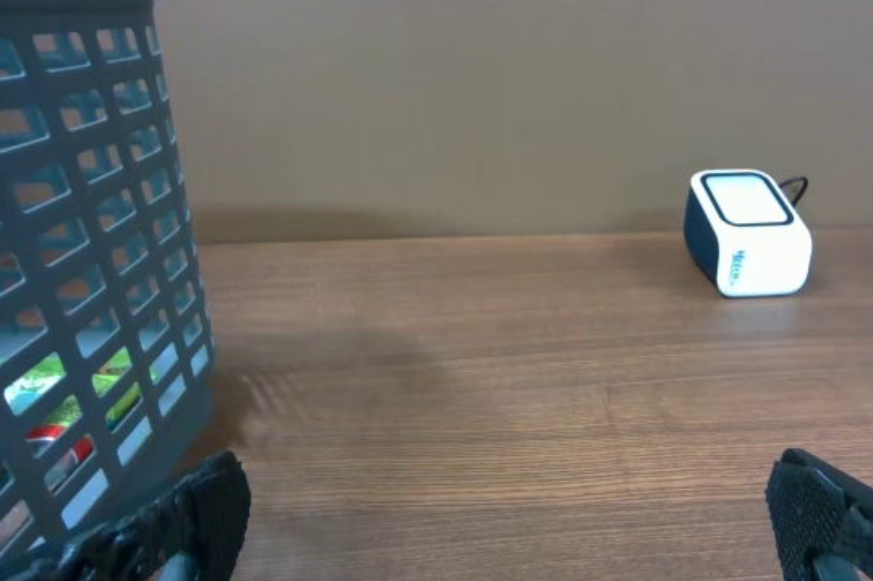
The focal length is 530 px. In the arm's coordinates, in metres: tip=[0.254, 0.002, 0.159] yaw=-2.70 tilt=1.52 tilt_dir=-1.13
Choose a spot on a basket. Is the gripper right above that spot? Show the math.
Basket: at (101, 329)
Spot straight below the gripper: below the picture
Error right in the picture ≈ -0.196 m
Error up in the picture ≈ 0.141 m
Picture right, in the arm's axes = (cos(yaw), sin(yaw)) = (cos(-2.70), sin(-2.70)) = (-0.904, -0.427)
Picture up, in the arm's axes = (-sin(yaw), cos(yaw)) = (0.427, -0.904)
Move = error right * picture right + error up * picture up = -0.196 * (-0.904, -0.427) + 0.141 * (0.427, -0.904) = (0.237, -0.044) m
Target = tip + move = (0.254, 0.002) + (0.237, -0.044) = (0.491, -0.042) m
Distance to move = sqrt(0.237^2 + (-0.044)^2) = 0.241 m
Lined up (within 0.02 m)? 0.241 >= 0.02, so no
